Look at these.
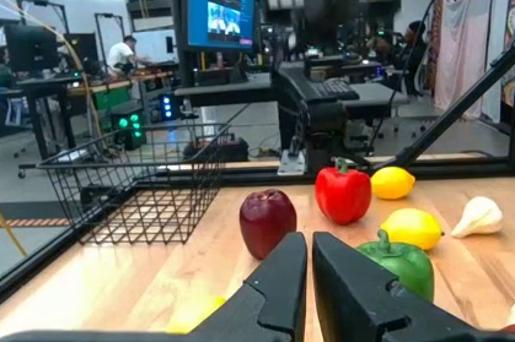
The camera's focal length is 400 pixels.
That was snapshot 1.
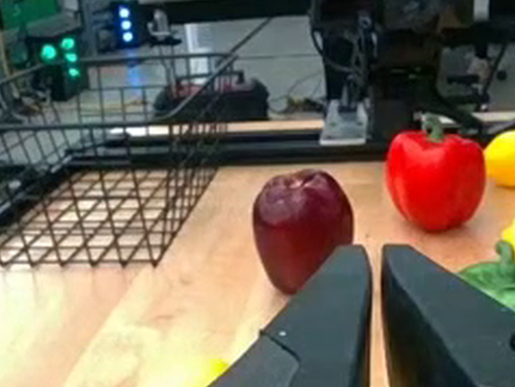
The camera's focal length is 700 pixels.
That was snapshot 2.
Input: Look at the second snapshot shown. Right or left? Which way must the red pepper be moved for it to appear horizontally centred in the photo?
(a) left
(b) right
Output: a
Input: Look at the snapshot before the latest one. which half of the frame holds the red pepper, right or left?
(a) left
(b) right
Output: b
